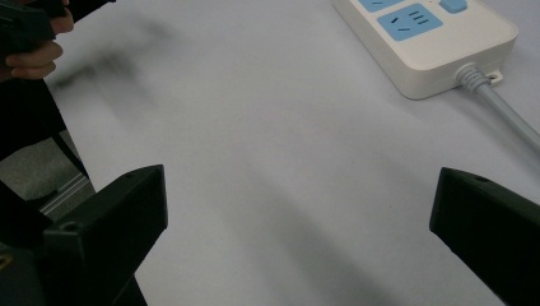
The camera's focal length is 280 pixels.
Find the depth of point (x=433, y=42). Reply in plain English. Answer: Approximately 18.2 cm.
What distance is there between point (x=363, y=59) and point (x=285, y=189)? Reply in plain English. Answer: Approximately 13.1 cm.
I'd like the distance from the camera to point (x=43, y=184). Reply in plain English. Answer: It's 142.3 cm away.
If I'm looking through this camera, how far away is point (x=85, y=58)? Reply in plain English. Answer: 38.9 cm from the camera.
